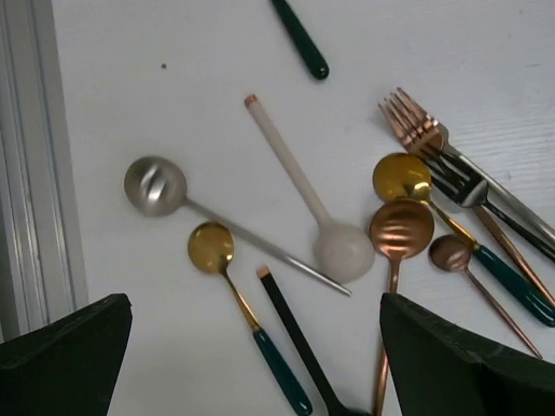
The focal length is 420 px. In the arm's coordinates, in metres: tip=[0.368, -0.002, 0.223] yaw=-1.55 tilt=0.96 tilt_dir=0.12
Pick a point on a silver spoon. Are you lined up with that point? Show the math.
Silver spoon: at (155, 189)
Where the gripper would land if it went straight down: (299, 290)
Gap right in the image ≈ -0.115 m
Gap up in the image ≈ 0.085 m
Image right, in the arm's axes = (cos(yaw), sin(yaw)) = (cos(-1.55), sin(-1.55)) = (0.021, -1.000)
Image up, in the arm's axes = (-sin(yaw), cos(yaw)) = (1.000, 0.021)
Move = gap right × image right + gap up × image up = -0.115 × (0.021, -1.000) + 0.085 × (1.000, 0.021) = (0.083, 0.117) m
New position = tip + move = (0.368, -0.002) + (0.083, 0.117) = (0.451, 0.115) m
Length of the move = √(0.083² + 0.117²) = 0.143 m
Lined up (within 0.02 m)? 0.143 ≥ 0.02, so no
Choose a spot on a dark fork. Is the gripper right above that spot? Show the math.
Dark fork: at (455, 180)
Where the gripper would land if it went straight down: (299, 290)
Gap right in the image ≈ 0.123 m
Gap up in the image ≈ 0.082 m
Image right, in the arm's axes = (cos(yaw), sin(yaw)) = (cos(-1.55), sin(-1.55)) = (0.021, -1.000)
Image up, in the arm's axes = (-sin(yaw), cos(yaw)) = (1.000, 0.021)
Move = gap right × image right + gap up × image up = 0.123 × (0.021, -1.000) + 0.082 × (1.000, 0.021) = (0.085, -0.121) m
New position = tip + move = (0.368, -0.002) + (0.085, -0.121) = (0.453, -0.123) m
Length of the move = √(0.085² + (-0.121)²) = 0.148 m
Lined up (within 0.02 m)? 0.148 ≥ 0.02, so no
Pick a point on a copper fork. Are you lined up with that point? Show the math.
Copper fork: at (417, 129)
Where the gripper would land if it went straight down: (299, 290)
Gap right in the image ≈ 0.098 m
Gap up in the image ≈ 0.126 m
Image right, in the arm's axes = (cos(yaw), sin(yaw)) = (cos(-1.55), sin(-1.55)) = (0.021, -1.000)
Image up, in the arm's axes = (-sin(yaw), cos(yaw)) = (1.000, 0.021)
Move = gap right × image right + gap up × image up = 0.098 × (0.021, -1.000) + 0.126 × (1.000, 0.021) = (0.128, -0.095) m
New position = tip + move = (0.368, -0.002) + (0.128, -0.095) = (0.496, -0.097) m
Length of the move = √(0.128² + (-0.095)²) = 0.159 m
Lined up (within 0.02 m)? 0.159 ≥ 0.02, so no
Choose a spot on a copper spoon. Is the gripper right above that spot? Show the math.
Copper spoon: at (451, 253)
Where the gripper would land if it went straight down: (299, 290)
Gap right in the image ≈ 0.121 m
Gap up in the image ≈ 0.027 m
Image right, in the arm's axes = (cos(yaw), sin(yaw)) = (cos(-1.55), sin(-1.55)) = (0.021, -1.000)
Image up, in the arm's axes = (-sin(yaw), cos(yaw)) = (1.000, 0.021)
Move = gap right × image right + gap up × image up = 0.121 × (0.021, -1.000) + 0.027 × (1.000, 0.021) = (0.030, -0.120) m
New position = tip + move = (0.368, -0.002) + (0.030, -0.120) = (0.398, -0.122) m
Length of the move = √(0.030² + (-0.120)²) = 0.124 m
Lined up (within 0.02 m)? 0.124 ≥ 0.02, so no
